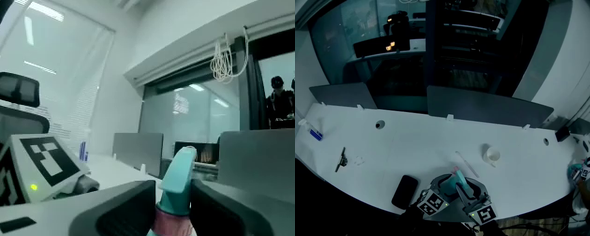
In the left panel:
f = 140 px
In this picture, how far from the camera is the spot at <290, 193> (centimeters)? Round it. 23 cm
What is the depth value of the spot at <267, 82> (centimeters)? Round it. 82 cm
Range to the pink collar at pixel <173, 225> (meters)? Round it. 0.09 m
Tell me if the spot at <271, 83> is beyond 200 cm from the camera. No
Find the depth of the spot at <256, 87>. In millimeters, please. 740 mm
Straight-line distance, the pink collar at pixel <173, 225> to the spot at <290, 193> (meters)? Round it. 0.39 m
